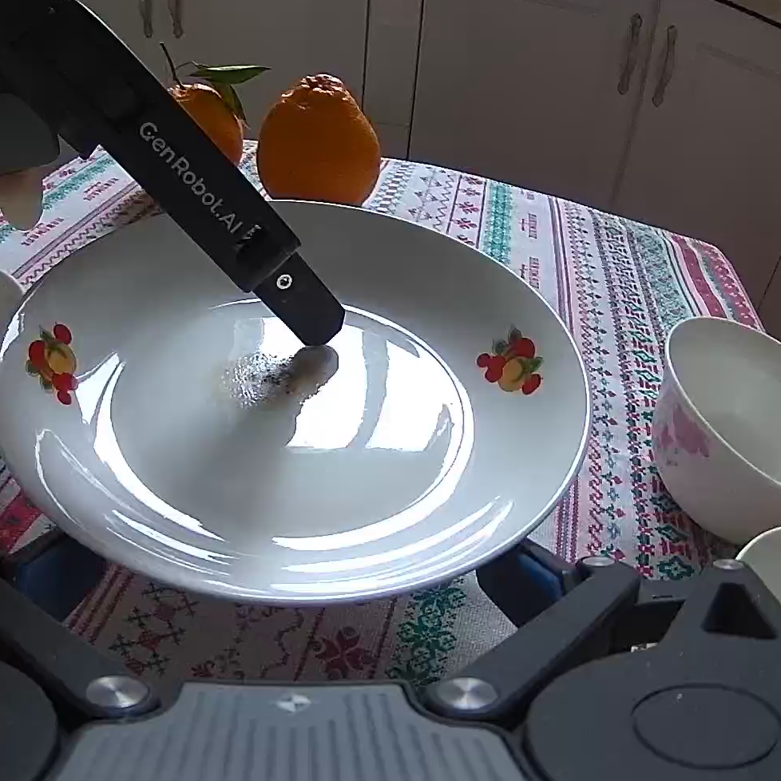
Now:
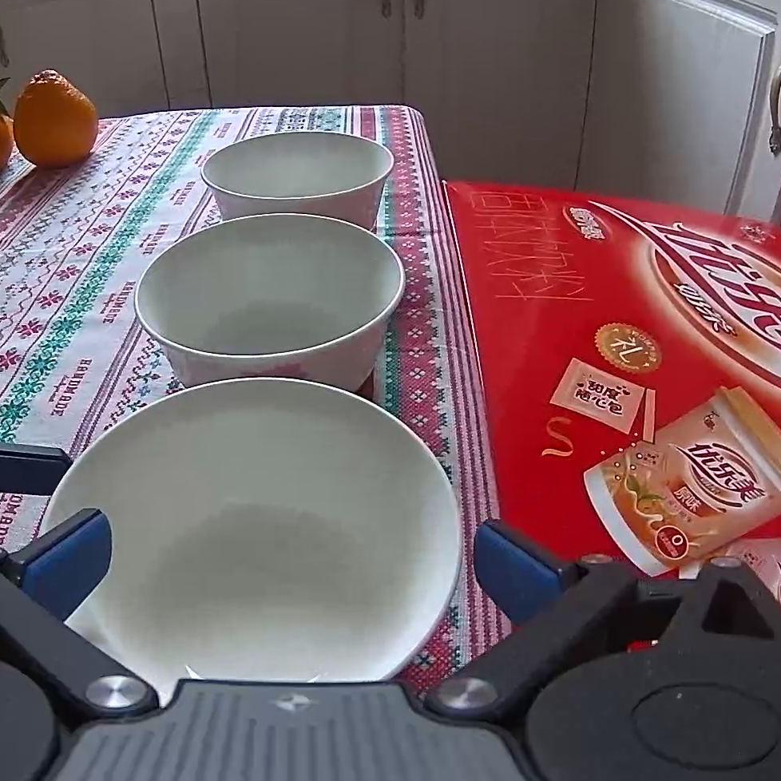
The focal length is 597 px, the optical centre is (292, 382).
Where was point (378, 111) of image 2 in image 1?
[694, 249]
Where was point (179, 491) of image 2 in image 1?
out of view
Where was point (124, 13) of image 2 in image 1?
[333, 11]
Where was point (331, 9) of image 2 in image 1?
[566, 70]
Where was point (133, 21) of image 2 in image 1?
[342, 24]
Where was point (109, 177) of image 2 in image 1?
hidden
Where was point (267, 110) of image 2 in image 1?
[571, 208]
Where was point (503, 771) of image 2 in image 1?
on the gripper
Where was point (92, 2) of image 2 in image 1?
out of view
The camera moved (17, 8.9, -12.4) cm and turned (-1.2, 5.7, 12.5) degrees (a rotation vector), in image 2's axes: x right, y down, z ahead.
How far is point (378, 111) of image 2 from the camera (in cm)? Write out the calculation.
Match in image 1: (694, 249)
Lens distortion: too large to triangulate
Depth ≈ 54.9 cm
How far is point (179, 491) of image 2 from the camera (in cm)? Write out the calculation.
Match in image 1: out of view, so can't triangulate
Depth ≈ 16.6 cm
